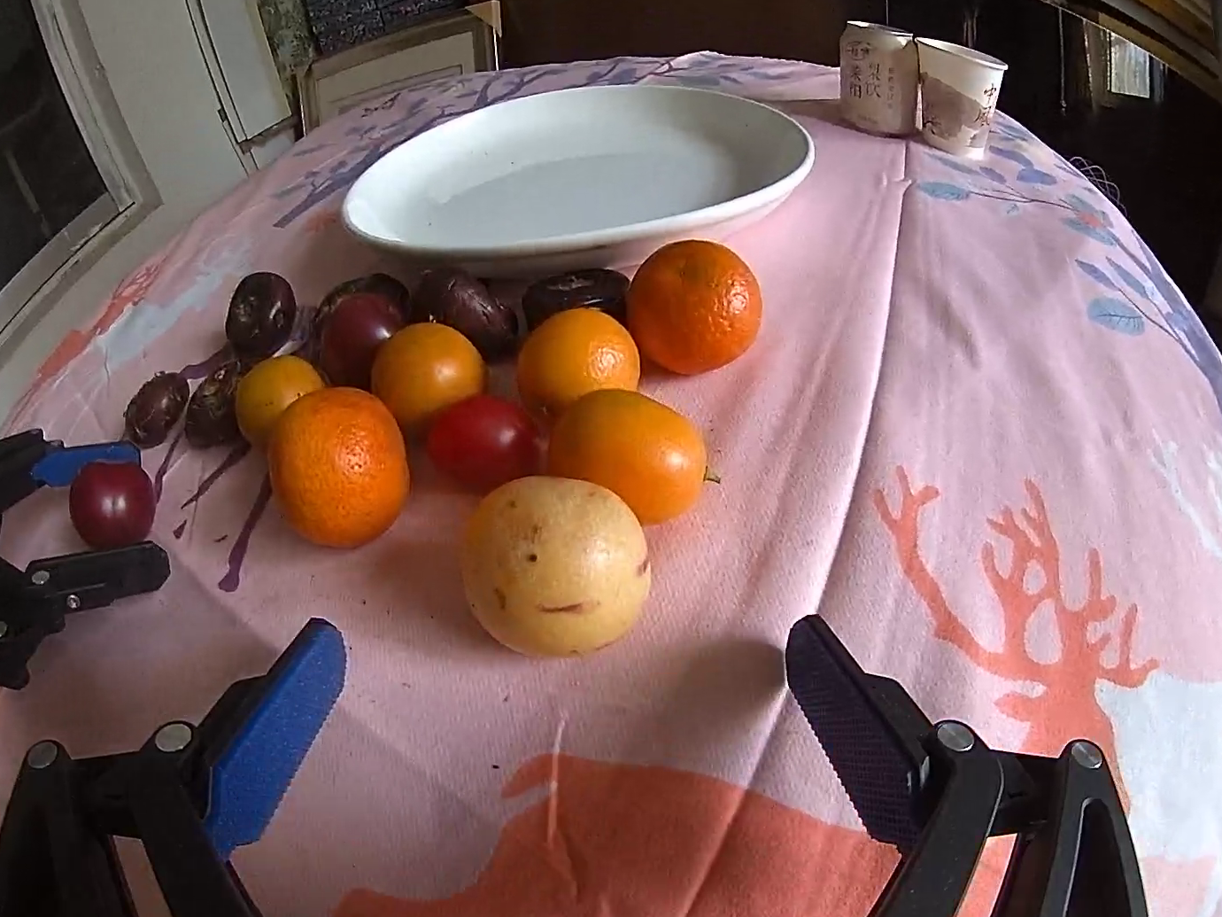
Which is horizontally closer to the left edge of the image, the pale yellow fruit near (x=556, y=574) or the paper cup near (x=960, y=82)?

the pale yellow fruit

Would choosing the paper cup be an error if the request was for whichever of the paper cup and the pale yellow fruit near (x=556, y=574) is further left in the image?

yes

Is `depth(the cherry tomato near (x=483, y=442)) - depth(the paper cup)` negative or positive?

negative

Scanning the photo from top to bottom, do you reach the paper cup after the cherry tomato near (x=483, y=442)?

no

